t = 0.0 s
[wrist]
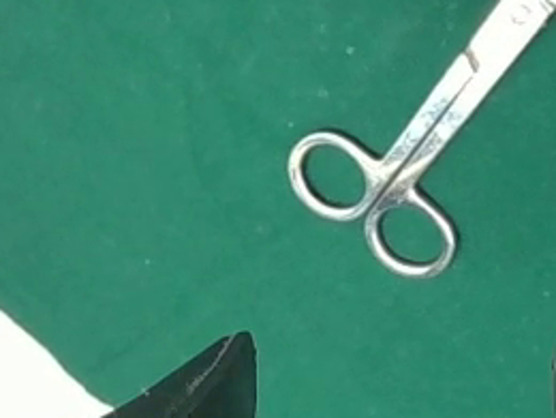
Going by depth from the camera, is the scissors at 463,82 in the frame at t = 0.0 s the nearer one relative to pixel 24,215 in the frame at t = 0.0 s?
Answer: yes
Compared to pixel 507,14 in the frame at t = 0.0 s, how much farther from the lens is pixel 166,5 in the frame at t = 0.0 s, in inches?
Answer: about 2.1in
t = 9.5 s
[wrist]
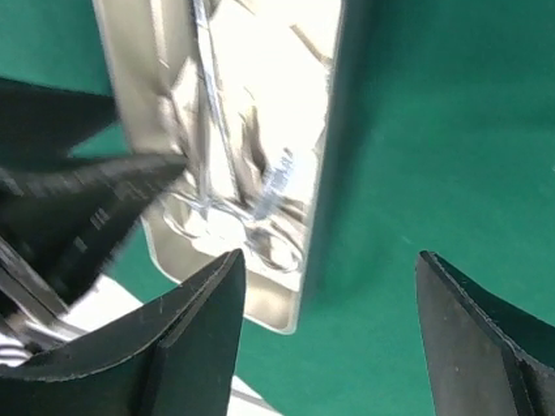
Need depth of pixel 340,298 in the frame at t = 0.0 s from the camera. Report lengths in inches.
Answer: about 10.6in
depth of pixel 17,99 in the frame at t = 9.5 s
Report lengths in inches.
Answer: about 8.5in
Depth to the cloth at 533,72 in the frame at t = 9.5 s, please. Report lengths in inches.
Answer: about 5.7in
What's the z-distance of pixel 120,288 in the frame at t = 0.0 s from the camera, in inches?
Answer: about 12.9in
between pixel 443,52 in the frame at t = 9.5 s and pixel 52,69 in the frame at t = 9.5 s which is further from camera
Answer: pixel 52,69 in the frame at t = 9.5 s
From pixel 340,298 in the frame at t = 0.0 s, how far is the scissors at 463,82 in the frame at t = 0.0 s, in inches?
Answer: about 3.6in
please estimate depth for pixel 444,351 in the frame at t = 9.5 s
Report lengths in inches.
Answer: about 4.2in
